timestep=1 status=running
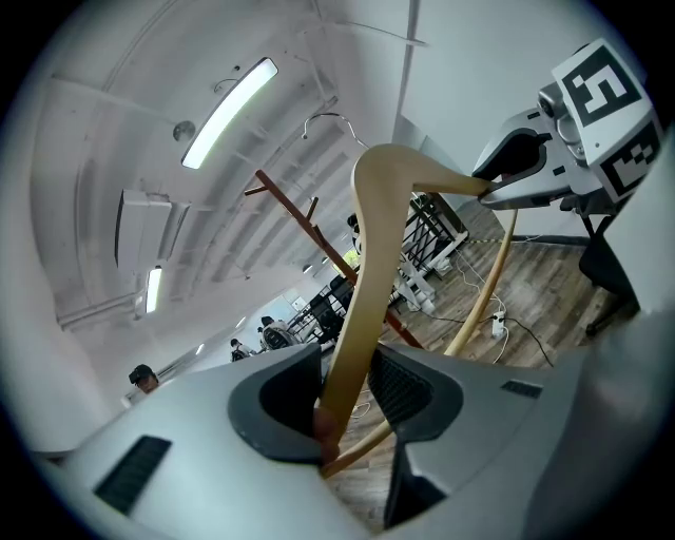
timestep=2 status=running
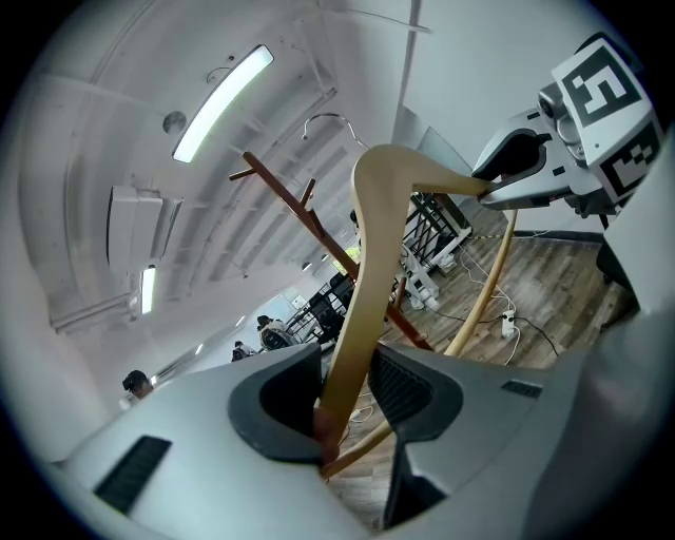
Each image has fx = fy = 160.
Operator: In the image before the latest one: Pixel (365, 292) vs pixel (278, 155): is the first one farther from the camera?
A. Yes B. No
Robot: B
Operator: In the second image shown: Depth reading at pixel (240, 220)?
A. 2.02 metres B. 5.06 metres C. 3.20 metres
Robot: C
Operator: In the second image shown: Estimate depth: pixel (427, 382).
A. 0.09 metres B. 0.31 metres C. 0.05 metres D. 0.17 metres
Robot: C
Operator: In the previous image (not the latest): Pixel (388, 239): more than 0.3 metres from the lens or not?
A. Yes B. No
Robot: B
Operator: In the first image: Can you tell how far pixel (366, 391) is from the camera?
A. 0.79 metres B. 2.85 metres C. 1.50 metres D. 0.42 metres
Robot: C
